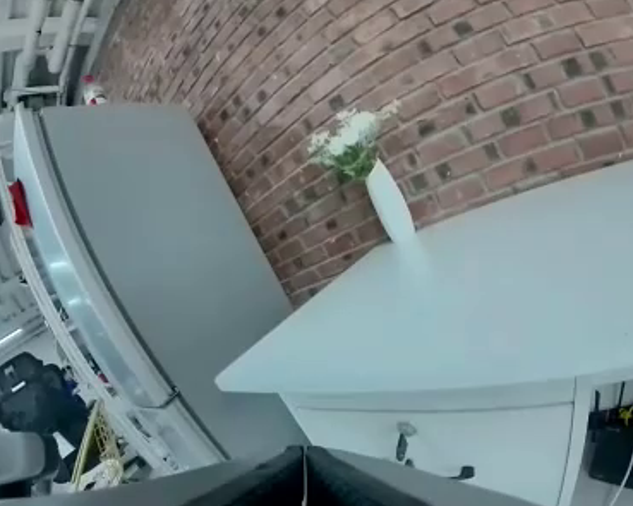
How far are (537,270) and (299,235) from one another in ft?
2.44

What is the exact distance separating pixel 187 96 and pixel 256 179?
476mm

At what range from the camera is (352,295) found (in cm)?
38.2

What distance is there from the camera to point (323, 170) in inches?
30.78

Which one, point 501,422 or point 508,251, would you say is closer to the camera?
point 501,422

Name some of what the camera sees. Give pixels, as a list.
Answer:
- red brick wall (524, 2)

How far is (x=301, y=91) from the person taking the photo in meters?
0.74

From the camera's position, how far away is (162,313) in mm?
540

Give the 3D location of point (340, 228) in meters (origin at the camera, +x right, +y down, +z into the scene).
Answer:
(0.073, -0.074, 0.809)

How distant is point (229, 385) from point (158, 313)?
1.269ft

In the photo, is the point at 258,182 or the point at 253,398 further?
the point at 258,182

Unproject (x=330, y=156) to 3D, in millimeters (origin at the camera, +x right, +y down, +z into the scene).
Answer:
(31, -220, 600)

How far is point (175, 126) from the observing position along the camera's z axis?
0.80 metres

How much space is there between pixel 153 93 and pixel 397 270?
4.280ft

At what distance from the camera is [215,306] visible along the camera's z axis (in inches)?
26.14

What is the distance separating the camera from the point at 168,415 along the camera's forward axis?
1.455 feet

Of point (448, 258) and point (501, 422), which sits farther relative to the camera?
point (448, 258)

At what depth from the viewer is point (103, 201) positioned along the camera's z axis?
52.7cm
